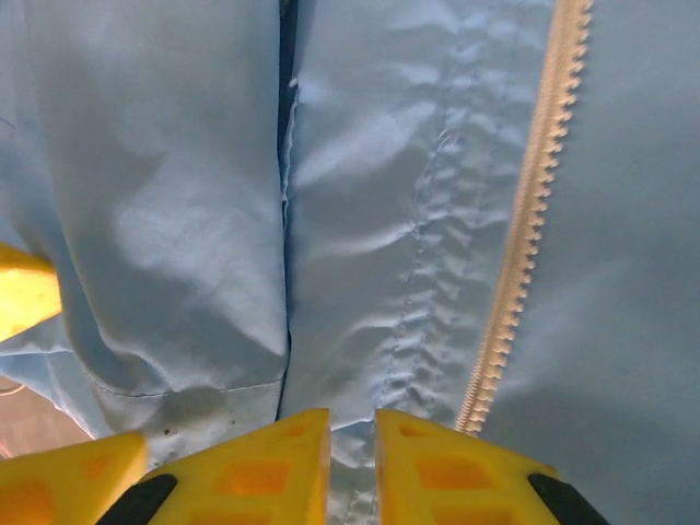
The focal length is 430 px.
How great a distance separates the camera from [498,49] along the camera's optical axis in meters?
0.09

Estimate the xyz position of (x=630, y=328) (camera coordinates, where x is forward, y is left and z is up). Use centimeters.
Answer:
(9.4, -6.2, -1.4)

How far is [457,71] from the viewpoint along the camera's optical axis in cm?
9.5

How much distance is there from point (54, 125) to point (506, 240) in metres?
0.12

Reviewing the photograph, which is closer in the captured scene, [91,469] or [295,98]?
[91,469]

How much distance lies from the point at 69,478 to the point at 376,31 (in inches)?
4.49

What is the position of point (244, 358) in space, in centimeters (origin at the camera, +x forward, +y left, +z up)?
(11.6, 2.8, -2.4)

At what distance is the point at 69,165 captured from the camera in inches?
4.36

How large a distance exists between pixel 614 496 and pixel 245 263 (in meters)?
0.10

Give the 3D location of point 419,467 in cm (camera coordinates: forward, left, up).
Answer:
(6.9, -1.1, -3.2)

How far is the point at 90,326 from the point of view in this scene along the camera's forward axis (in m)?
0.12

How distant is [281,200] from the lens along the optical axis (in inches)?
4.53

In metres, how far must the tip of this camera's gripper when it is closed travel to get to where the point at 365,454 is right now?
0.03

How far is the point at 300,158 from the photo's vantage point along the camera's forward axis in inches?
4.41

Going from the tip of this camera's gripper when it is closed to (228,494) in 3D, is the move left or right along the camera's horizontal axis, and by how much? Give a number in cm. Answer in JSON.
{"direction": "left", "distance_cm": 1.8}

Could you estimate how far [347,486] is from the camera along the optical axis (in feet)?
0.39

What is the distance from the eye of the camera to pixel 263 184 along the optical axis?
11.1cm

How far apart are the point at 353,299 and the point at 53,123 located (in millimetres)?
91

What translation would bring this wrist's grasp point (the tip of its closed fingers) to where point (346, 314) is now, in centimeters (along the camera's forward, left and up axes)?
(1.9, 0.2, 2.3)

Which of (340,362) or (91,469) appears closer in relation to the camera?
(91,469)

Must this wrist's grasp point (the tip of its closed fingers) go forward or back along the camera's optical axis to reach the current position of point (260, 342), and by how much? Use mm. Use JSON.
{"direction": "forward", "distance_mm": 23}

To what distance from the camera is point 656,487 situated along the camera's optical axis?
0.10 m

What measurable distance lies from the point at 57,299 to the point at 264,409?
0.07 meters
